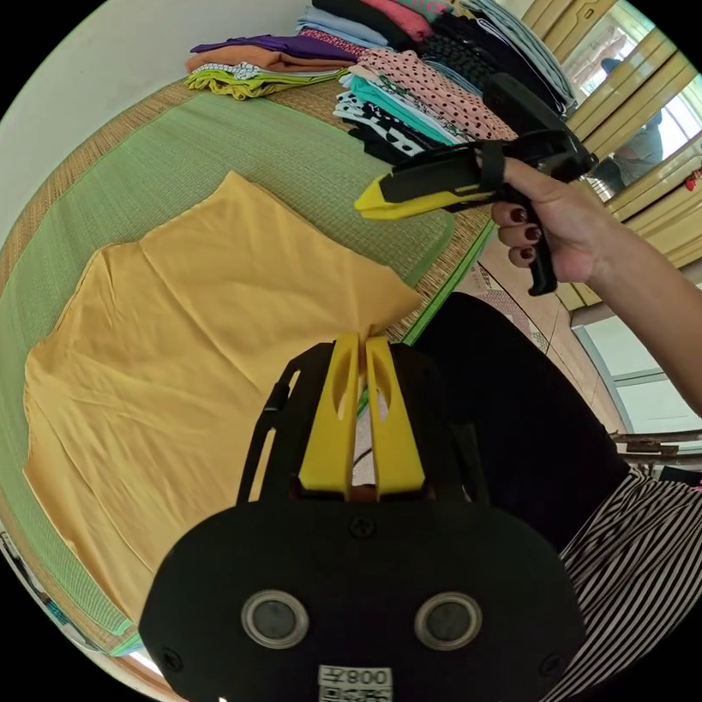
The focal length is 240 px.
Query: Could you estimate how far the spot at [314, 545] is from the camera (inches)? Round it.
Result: The distance between the lens and the spot at [314, 545] is 2in.
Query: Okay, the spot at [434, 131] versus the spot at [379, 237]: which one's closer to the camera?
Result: Comparing how far the spot at [434, 131] and the spot at [379, 237] are from the camera, the nearer is the spot at [379, 237].
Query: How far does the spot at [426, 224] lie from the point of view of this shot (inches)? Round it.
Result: The spot at [426, 224] has a depth from the camera of 10in.
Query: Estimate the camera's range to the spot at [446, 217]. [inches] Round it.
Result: Along the camera's viewing axis, the spot at [446, 217] is 10in out.
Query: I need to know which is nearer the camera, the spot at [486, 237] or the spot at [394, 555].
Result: Of the two, the spot at [486, 237] and the spot at [394, 555], the one nearest the camera is the spot at [394, 555].
